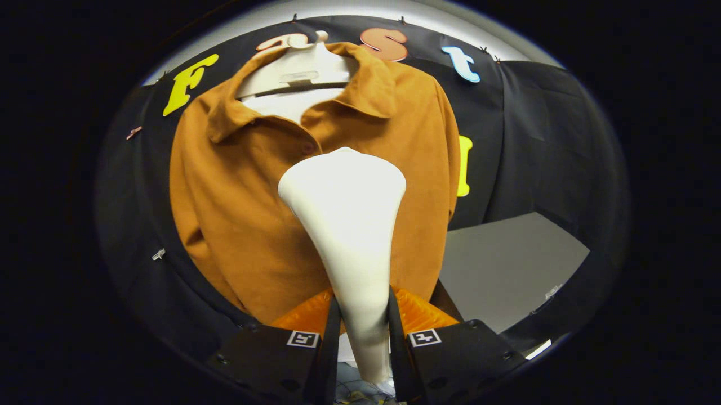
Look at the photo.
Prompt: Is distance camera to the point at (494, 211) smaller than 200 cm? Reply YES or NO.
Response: YES

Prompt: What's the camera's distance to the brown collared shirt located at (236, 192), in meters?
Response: approximately 0.182 m

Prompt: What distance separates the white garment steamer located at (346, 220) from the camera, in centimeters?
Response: approximately 11.0 cm

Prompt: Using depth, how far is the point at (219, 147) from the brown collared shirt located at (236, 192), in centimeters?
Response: approximately 6.8 cm

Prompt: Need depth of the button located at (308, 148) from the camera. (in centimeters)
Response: approximately 17.7 cm

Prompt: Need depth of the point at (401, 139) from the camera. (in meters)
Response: approximately 0.197 m

